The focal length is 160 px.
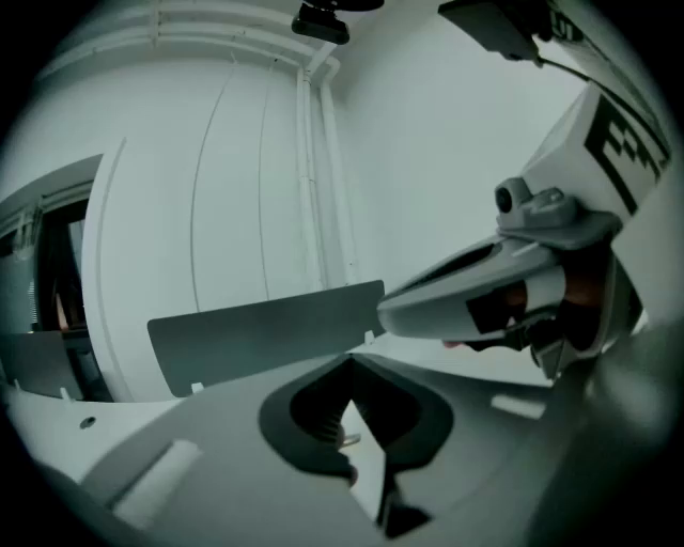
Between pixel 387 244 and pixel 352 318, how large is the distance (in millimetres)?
450

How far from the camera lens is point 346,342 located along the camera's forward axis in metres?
0.589

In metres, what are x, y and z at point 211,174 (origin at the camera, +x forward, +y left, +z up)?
(0.549, 0.606, 0.455)

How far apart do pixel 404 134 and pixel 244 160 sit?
2.846ft

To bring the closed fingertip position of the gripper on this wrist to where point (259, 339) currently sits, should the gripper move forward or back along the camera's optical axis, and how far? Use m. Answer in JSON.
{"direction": "forward", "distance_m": 0.315}

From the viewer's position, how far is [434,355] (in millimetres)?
470

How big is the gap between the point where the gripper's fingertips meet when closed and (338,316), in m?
0.472

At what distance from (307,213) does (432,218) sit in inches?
23.11

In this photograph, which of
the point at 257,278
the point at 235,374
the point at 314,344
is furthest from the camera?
the point at 257,278

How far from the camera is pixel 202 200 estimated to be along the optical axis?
53.7cm

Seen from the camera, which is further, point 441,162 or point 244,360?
point 441,162

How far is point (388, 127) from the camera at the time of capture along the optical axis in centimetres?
76.3

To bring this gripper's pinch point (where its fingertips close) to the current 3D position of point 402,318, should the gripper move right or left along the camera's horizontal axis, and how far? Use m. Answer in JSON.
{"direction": "right", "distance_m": 0.027}

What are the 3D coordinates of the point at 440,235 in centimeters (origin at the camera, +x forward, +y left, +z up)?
(64.2, -43.4, 16.7)

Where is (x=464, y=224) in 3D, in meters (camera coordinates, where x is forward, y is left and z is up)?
(0.567, -0.507, 0.203)

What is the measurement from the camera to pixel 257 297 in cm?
67.3

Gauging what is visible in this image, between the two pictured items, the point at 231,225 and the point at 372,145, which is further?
the point at 372,145

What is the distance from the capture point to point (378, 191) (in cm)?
84.7

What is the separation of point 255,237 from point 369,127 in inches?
39.93

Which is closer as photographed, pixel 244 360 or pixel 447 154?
pixel 244 360

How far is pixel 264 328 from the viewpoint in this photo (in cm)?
43.4

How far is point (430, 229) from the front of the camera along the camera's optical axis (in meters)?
0.672

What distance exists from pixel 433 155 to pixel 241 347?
3.595 feet

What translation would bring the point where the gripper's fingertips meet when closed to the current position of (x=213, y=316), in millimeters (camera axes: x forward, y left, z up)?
(250, 359, -65)

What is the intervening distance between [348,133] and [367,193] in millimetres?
593

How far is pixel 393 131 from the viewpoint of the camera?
29.29 inches

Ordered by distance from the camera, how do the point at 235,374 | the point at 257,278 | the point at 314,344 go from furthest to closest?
the point at 257,278
the point at 314,344
the point at 235,374
